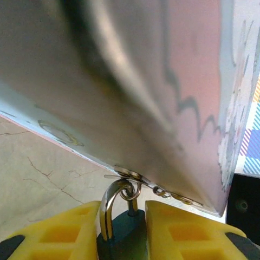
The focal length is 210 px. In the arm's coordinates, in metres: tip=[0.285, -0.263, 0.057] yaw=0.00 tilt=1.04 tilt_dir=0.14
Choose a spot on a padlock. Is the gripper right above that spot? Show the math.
Padlock: at (125, 234)
Spot straight below the gripper: (123, 211)
Offset right in the picture ≈ -0.013 m
Offset up in the picture ≈ 0.002 m
Picture right, in the arm's axes = (cos(yaw), sin(yaw)) = (cos(0.00), sin(0.00)) = (1.000, 0.000)
Picture up, in the arm's axes = (-sin(yaw), cos(yaw)) = (0.000, 1.000)
Move = offset right * picture right + offset up * picture up = -0.013 * (1.000, 0.000) + 0.002 * (0.000, 1.000) = (-0.013, 0.002) m
Goal = tip + move = (0.285, -0.263) + (-0.013, 0.002) = (0.272, -0.261) m
Distance to move = sqrt((-0.013)^2 + 0.002^2) = 0.013 m
Lined up (within 0.02 m)? 0.013 < 0.02, so yes
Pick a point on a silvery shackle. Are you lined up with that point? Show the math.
Silvery shackle: at (108, 208)
Spot straight below the gripper: (123, 211)
Offset right in the picture ≈ -0.013 m
Offset up in the picture ≈ 0.010 m
Picture right, in the arm's axes = (cos(yaw), sin(yaw)) = (cos(0.00), sin(0.00)) = (1.000, 0.000)
Picture up, in the arm's axes = (-sin(yaw), cos(yaw)) = (0.000, 1.000)
Move = offset right * picture right + offset up * picture up = -0.013 * (1.000, 0.000) + 0.010 * (0.000, 1.000) = (-0.013, 0.010) m
Goal = tip + move = (0.285, -0.263) + (-0.013, 0.010) = (0.272, -0.253) m
Distance to move = sqrt((-0.013)^2 + 0.010^2) = 0.016 m
Lined up (within 0.02 m)? 0.016 < 0.02, so yes
